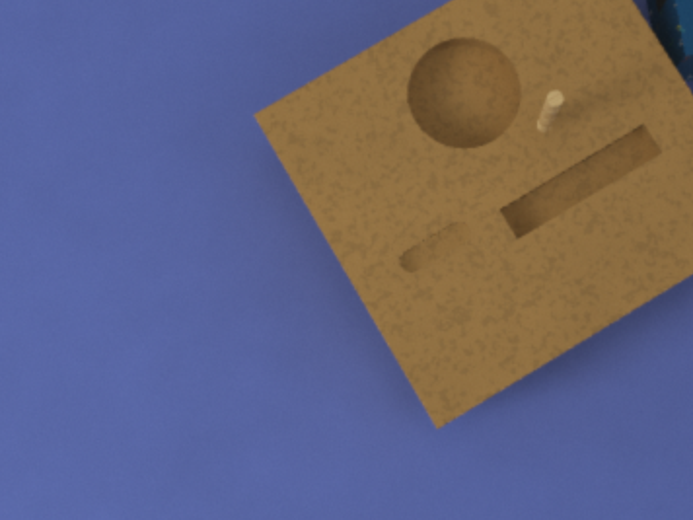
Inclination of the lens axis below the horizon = 83 deg
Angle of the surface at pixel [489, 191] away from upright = 90 deg
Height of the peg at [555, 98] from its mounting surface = 2 inches
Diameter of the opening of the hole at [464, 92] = 2 inches
